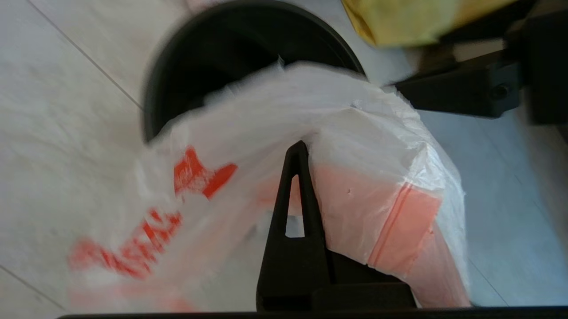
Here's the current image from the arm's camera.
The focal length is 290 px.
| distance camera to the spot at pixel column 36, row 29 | 49.0 centimeters. |
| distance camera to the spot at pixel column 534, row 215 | 90.2 centimeters. |
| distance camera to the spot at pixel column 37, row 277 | 46.6 centimeters. |
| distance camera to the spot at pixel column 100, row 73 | 51.7 centimeters. |
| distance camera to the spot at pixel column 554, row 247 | 91.7 centimeters. |
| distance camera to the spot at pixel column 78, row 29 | 51.1 centimeters. |
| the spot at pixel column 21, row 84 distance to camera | 47.4 centimeters. |
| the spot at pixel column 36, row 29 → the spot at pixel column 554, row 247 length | 143.8 centimeters. |
